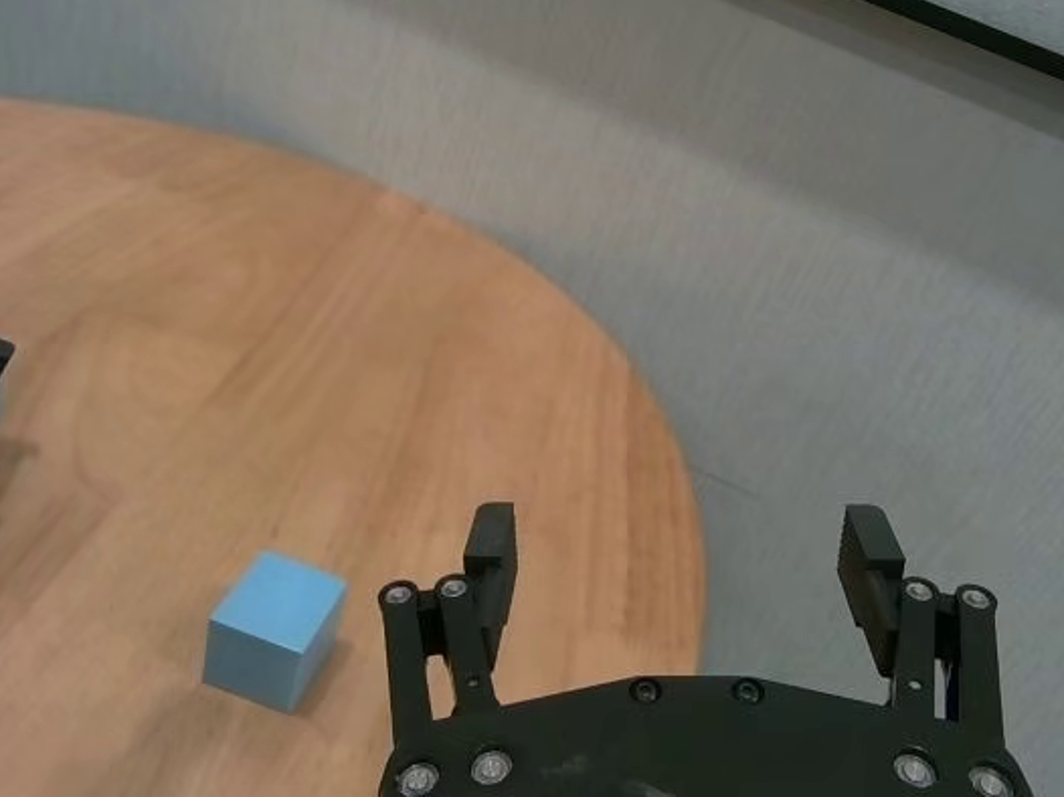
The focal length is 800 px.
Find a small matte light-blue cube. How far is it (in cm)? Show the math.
Pixel: (274, 626)
Opposite edges: (218, 609), (327, 650)
Apparent span = sqrt((327 - 218)^2 + (650 - 609)^2) = 116 px
Physical span ≈ 3.7 cm
Distance = focal length * physical span / apparent span = 800 * 3.7 / 116 = 25.5 cm
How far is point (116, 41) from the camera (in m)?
0.61
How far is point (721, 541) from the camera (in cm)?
64.4
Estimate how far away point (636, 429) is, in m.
0.44
